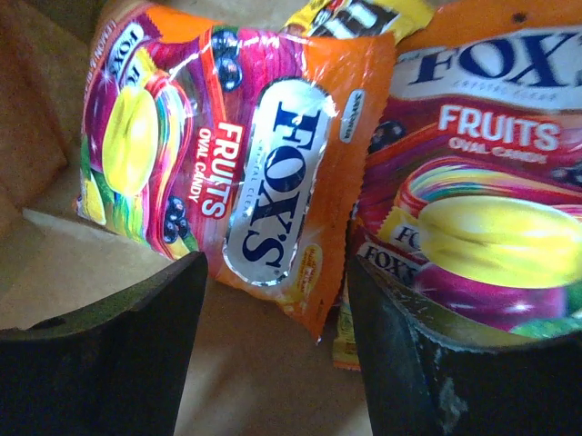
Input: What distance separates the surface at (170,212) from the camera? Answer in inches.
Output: Looks like 6.8 in.
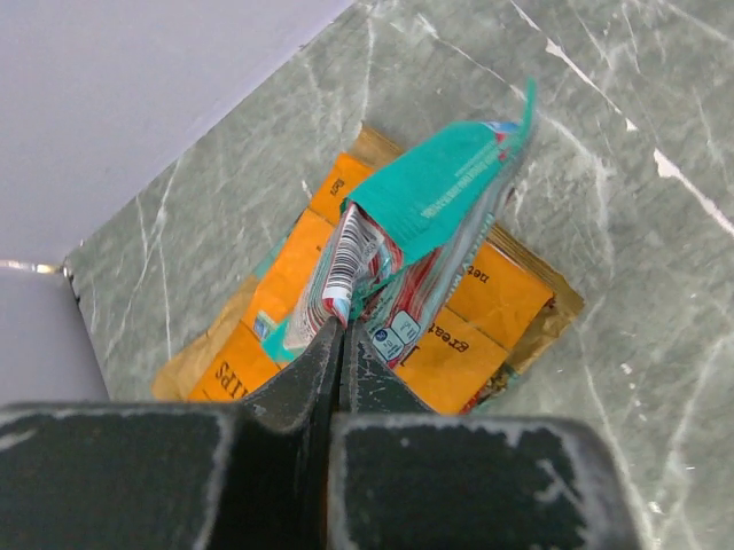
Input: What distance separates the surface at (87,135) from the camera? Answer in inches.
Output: Looks like 15.6 in.
